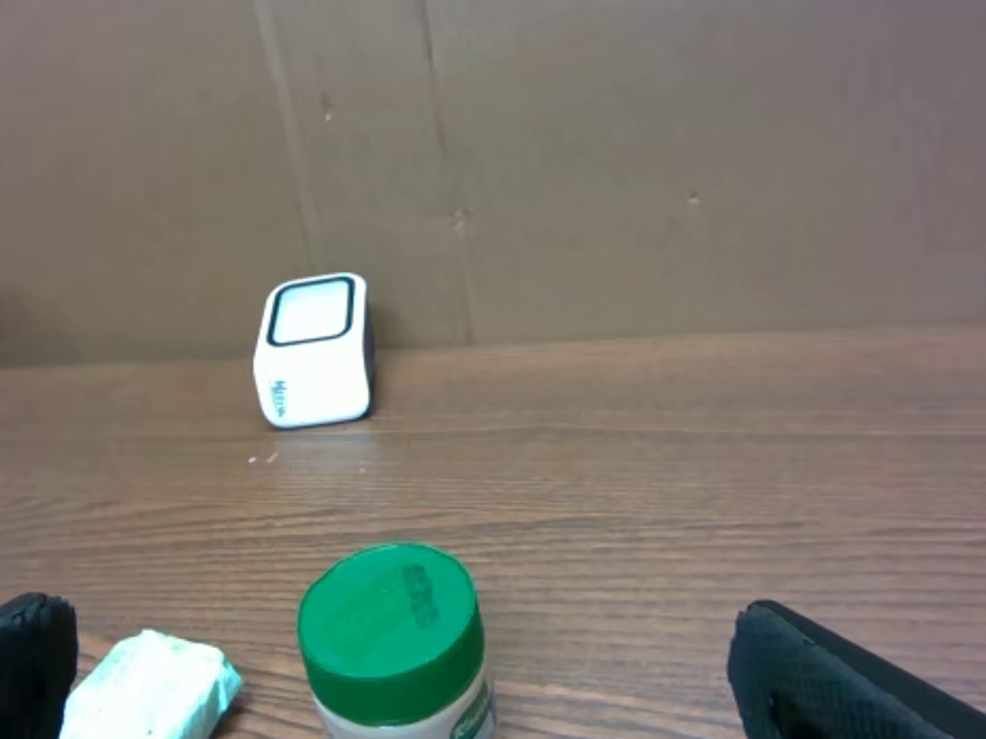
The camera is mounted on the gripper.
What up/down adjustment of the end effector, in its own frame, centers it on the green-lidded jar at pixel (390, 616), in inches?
Go 4 in down.
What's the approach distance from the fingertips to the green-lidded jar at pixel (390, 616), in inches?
Around 4 in forward.
